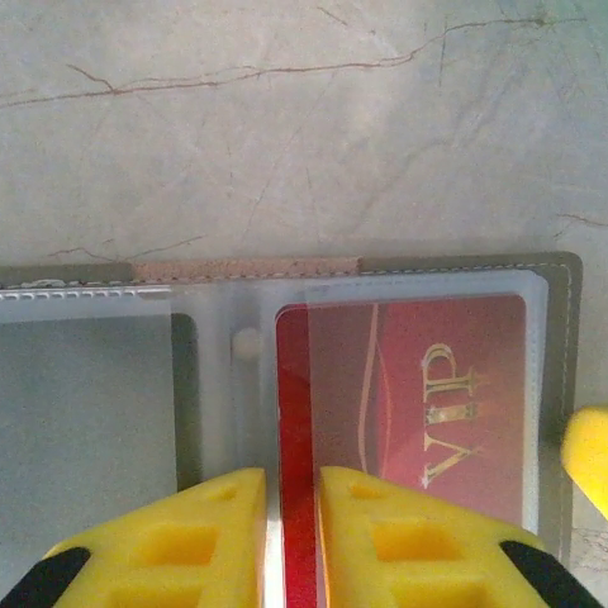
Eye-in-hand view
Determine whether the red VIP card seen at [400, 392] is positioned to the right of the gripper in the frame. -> yes
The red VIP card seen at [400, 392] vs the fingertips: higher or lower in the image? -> higher
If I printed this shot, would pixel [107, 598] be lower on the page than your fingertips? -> yes
